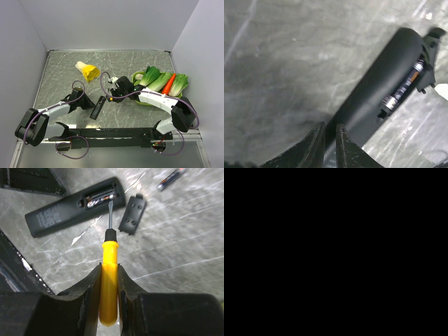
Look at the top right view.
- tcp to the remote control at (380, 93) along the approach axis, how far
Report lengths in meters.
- 0.025m.
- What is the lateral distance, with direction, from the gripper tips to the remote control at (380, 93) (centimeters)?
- Right: 3.7cm.
